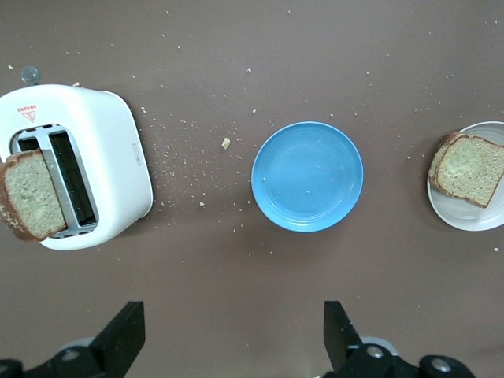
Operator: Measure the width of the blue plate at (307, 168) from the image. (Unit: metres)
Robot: 0.197 metres.
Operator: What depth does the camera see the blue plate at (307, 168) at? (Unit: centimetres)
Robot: 55.3 centimetres.
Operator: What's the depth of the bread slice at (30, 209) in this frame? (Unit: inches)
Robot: 14.2 inches.
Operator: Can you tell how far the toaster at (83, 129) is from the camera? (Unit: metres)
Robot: 0.389 metres.
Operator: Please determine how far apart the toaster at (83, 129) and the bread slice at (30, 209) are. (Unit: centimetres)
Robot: 11.5 centimetres.
